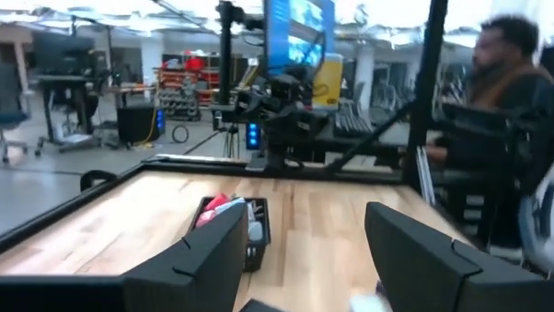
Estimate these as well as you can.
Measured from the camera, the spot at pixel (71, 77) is 3.43 m away.
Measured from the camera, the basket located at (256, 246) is 0.38 m away.
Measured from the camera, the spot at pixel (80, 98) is 3.51 m away.
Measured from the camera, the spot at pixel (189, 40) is 4.19 m away.
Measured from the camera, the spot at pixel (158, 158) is 0.85 m away.
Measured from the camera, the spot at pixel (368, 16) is 3.68 m away.
